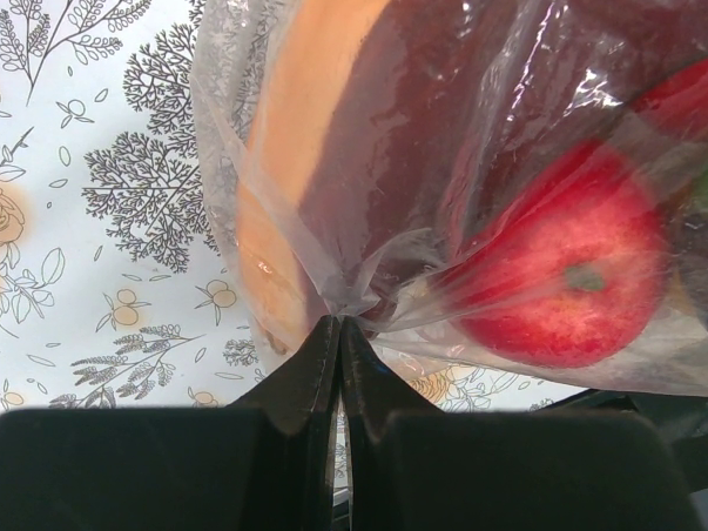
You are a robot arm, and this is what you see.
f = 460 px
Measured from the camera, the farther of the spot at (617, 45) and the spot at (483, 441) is the spot at (617, 45).
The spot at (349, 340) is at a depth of 4.7 inches.
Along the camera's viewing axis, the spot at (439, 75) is 6.1 inches out.
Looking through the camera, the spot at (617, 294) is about 5.5 inches away.
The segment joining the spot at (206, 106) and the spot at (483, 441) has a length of 6.4 inches.
